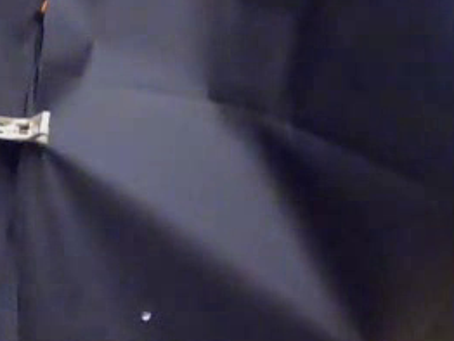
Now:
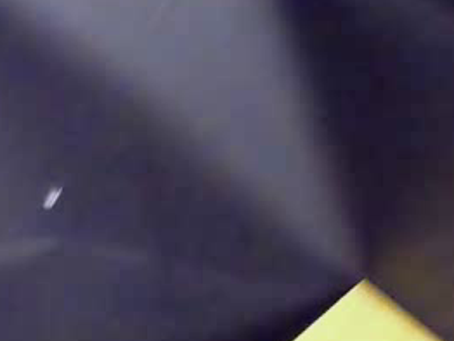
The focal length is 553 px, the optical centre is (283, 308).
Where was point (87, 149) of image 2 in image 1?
[165, 281]
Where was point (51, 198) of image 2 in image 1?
[145, 316]
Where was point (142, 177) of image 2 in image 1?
[202, 296]
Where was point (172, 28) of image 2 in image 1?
[206, 201]
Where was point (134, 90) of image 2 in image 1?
[189, 241]
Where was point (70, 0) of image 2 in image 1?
[144, 190]
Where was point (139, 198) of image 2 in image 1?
[202, 310]
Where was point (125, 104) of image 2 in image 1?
[185, 250]
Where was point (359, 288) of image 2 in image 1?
out of view
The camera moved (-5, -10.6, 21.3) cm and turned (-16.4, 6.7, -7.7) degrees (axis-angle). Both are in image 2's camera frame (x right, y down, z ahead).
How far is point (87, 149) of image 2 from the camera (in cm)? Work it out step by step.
Same point in image 1: (165, 281)
Lens distortion: too large to triangulate
Estimated depth ≈ 36.9 cm
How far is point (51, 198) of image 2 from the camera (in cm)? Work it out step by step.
Same point in image 1: (145, 316)
Lens distortion: too large to triangulate
Estimated depth ≈ 38.7 cm
